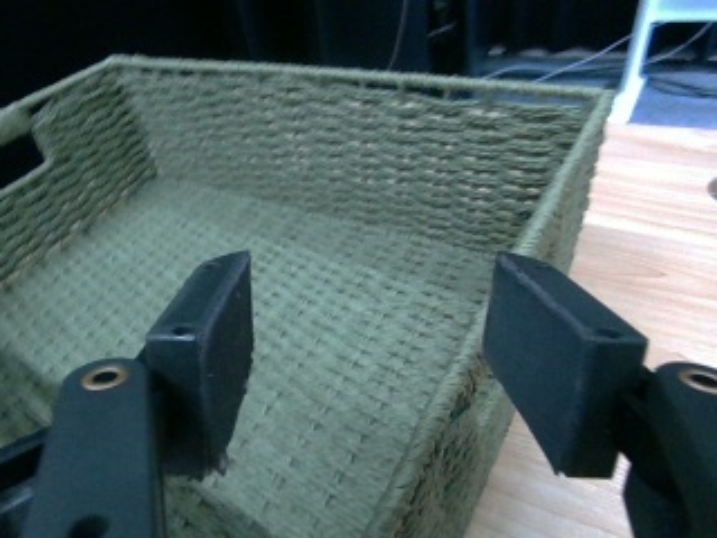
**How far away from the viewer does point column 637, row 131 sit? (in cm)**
Maybe 42.5 cm.

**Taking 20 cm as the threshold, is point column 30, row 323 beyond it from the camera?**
Yes.

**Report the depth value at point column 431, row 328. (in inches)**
11.2 in from the camera.

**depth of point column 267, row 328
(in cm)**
30.1 cm.

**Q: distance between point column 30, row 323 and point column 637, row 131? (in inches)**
About 19.8 in apart.

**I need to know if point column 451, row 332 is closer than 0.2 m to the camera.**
No.

